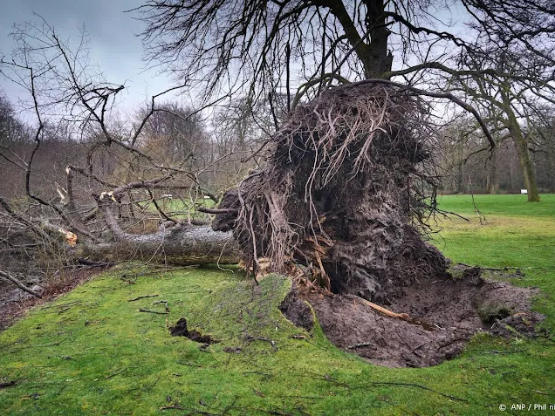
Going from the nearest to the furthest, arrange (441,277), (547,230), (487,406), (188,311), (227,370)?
(487,406), (227,370), (188,311), (441,277), (547,230)

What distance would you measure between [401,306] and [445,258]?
1.45 meters

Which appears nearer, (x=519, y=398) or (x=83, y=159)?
(x=519, y=398)

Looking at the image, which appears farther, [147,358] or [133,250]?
[133,250]

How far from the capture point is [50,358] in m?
3.42

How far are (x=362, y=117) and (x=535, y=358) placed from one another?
2928 mm

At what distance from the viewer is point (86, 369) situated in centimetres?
310

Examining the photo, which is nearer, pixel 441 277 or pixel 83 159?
pixel 441 277

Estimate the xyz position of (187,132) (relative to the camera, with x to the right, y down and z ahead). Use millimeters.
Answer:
(-3178, -2667, 13994)

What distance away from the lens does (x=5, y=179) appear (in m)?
15.2

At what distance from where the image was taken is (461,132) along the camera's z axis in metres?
13.2

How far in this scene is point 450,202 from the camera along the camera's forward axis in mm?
31036

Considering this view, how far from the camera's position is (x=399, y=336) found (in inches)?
145

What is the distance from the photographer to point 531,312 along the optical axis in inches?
150

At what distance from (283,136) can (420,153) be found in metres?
1.88

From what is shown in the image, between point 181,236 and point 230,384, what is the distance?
222 inches

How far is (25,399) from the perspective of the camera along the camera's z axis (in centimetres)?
265

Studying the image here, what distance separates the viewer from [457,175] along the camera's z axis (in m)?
5.38

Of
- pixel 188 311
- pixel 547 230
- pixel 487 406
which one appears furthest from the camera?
pixel 547 230

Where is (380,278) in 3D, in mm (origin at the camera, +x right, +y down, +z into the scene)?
(1277, 874, 4991)

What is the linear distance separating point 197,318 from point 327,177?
86.8 inches

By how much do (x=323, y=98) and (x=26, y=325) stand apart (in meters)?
4.46

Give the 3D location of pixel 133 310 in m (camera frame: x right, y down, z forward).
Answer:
(-1.80, 1.27, 4.95)
